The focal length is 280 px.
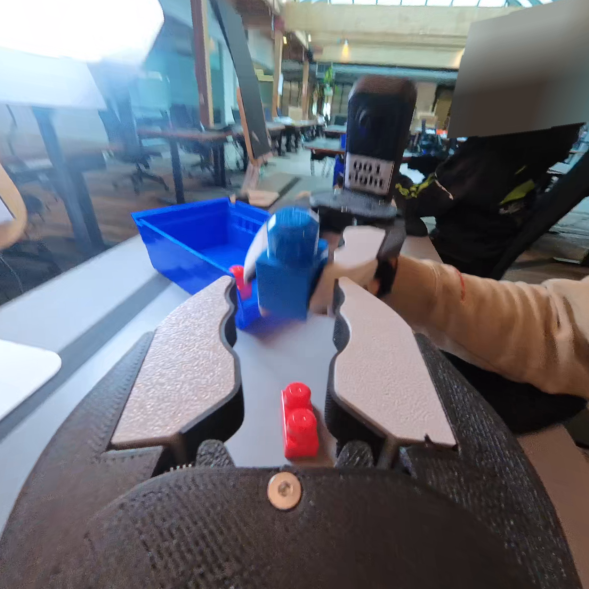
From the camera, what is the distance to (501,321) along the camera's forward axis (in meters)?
0.306

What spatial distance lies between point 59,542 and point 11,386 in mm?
372

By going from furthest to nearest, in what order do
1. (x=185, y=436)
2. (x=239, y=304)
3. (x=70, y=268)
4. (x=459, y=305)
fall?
(x=70, y=268)
(x=239, y=304)
(x=459, y=305)
(x=185, y=436)

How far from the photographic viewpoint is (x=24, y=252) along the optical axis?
1801mm

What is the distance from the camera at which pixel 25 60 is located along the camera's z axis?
1.402 feet

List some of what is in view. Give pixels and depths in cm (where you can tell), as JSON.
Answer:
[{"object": "red two-stud block", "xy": [299, 424], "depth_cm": 25.8}, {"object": "blue bin", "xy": [183, 240]}]

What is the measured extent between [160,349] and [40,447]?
282mm

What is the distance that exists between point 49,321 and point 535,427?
627 millimetres

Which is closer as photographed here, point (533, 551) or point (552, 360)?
point (533, 551)

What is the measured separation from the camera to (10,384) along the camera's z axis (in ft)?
0.966

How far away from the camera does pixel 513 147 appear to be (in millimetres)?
778

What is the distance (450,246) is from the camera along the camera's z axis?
3.085 feet

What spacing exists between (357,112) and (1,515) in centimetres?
40.4

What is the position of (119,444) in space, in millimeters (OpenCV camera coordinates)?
(-38, 32, 59)

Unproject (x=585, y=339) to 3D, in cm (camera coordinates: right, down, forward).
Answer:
(30.1, 4.7, 30.2)

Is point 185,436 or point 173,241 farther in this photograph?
point 173,241

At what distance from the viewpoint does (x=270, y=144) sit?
118.8cm

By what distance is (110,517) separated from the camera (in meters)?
0.045
